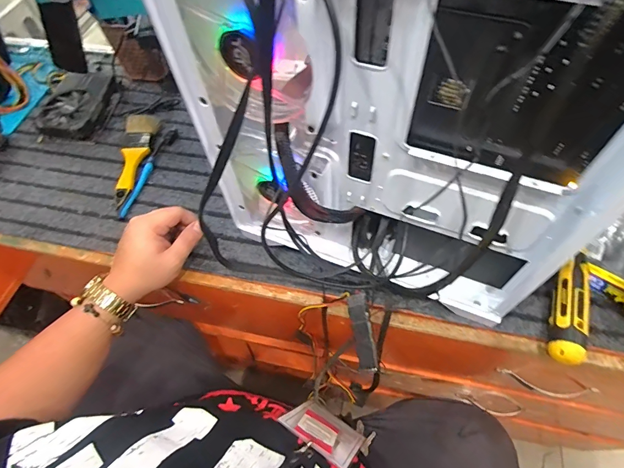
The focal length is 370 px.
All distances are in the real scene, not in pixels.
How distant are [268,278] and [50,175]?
43.2 centimetres

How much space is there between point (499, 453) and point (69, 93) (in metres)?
0.949

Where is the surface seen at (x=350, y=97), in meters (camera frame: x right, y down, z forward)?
(0.030, -0.108, 0.292)

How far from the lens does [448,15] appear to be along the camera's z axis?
8.49 inches

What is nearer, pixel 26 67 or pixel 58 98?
pixel 58 98

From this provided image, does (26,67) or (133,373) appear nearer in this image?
(133,373)

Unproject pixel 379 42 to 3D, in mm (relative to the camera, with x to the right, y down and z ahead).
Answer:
(46, -132, 254)

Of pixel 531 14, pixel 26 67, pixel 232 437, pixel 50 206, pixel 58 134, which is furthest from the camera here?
pixel 26 67

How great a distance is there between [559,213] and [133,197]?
557 mm

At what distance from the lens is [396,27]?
0.234 m

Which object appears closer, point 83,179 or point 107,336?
point 107,336

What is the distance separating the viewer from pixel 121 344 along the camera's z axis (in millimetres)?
613

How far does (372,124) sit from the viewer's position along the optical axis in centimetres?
30.4

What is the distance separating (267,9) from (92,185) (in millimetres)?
506

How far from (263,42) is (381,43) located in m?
0.080

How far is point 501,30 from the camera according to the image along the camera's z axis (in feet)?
0.707

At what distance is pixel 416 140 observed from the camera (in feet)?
0.977

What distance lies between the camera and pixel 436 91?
0.872 ft

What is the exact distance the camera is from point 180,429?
0.386 meters

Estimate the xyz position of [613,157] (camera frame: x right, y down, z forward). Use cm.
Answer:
(19.7, -5.0, 24.2)

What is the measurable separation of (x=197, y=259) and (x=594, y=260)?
53.9 centimetres

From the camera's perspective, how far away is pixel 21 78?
74.2 cm

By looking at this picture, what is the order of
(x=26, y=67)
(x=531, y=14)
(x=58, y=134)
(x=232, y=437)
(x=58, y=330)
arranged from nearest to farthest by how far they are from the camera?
(x=531, y=14)
(x=232, y=437)
(x=58, y=330)
(x=58, y=134)
(x=26, y=67)
